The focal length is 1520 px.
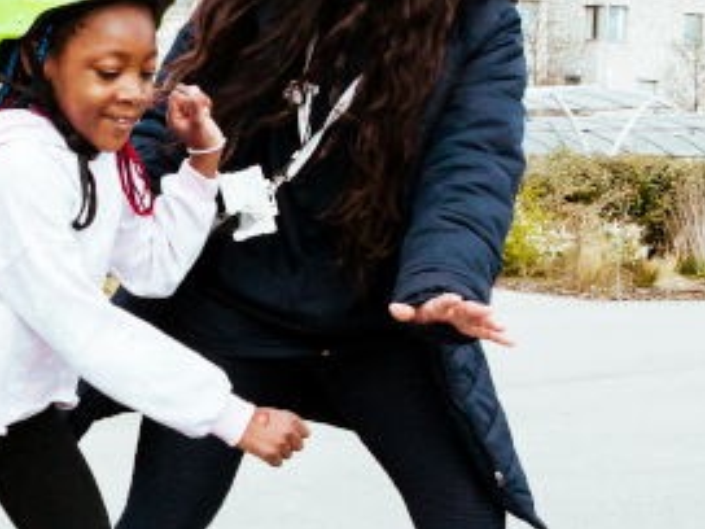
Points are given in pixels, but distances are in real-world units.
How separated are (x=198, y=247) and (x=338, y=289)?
0.75ft

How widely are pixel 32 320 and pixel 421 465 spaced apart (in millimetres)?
707

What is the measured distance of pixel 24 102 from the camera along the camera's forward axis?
230cm

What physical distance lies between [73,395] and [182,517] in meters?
0.34

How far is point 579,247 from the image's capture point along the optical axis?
45.8 feet

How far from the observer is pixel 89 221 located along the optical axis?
2209 mm

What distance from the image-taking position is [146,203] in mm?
2367

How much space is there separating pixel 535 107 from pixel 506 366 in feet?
76.9

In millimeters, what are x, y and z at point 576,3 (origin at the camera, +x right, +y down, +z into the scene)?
(7430, -8875, 54070)

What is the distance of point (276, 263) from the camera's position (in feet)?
8.08

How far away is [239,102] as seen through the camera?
8.12 feet

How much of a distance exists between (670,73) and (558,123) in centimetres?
2344

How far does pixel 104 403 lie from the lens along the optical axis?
256 centimetres

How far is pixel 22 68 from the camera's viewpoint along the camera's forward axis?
2.22 meters

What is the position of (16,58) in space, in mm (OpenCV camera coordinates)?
(-494, -307, 2213)

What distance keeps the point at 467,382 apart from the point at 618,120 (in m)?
29.4

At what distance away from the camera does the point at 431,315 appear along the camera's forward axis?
2.17 m

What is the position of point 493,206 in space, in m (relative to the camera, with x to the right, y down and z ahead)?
(0.20, -0.09, 2.33)
